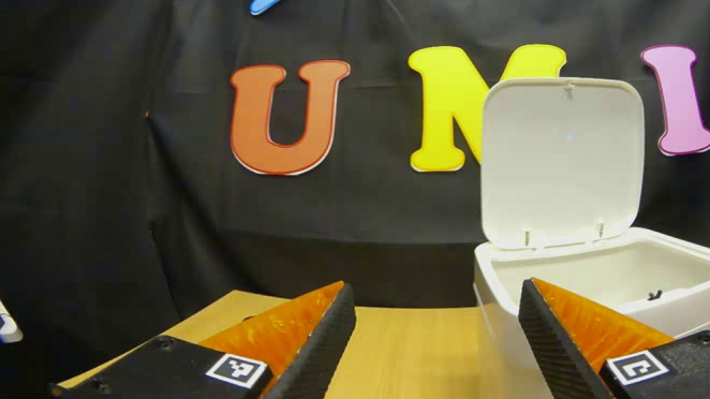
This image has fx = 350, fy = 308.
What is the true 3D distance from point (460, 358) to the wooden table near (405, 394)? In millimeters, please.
About 128mm.
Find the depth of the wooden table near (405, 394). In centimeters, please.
About 42.1cm.
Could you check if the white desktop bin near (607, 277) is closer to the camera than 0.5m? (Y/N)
Y.
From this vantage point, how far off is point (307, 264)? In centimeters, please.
About 75.0cm.
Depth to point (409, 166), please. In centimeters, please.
About 68.1cm.
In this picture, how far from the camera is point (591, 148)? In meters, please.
About 0.281m.
